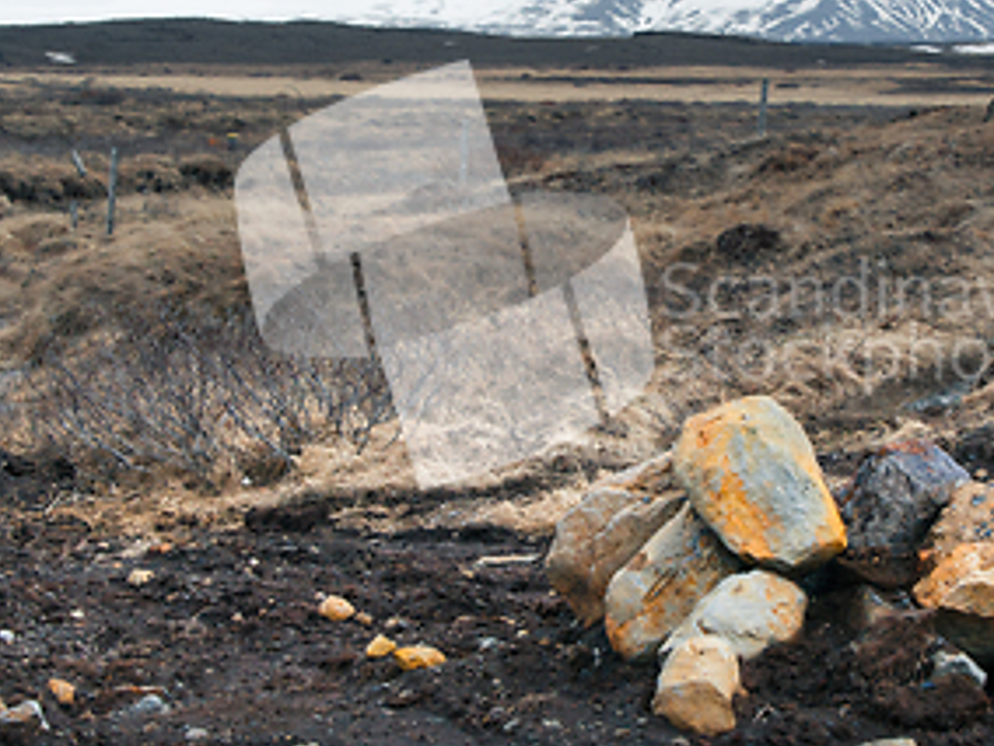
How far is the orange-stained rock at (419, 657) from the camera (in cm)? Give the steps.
Edge pixels: (394, 659), (444, 653)
Physical span ≈ 18.3 cm
Span in pixels = sqrt((444 - 394)^2 + (659 - 653)^2) = 50 px
Focal length ≈ 1160 px
Depth = focal length * physical span / span in pixels = 1160 * 18.3 / 50 = 424.6 cm
